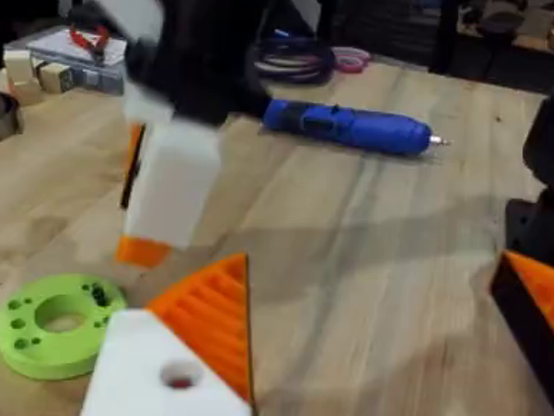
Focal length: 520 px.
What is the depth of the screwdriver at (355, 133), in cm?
60.4
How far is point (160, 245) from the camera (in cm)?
28.8
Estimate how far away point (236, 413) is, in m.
0.12
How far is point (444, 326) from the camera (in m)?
0.41
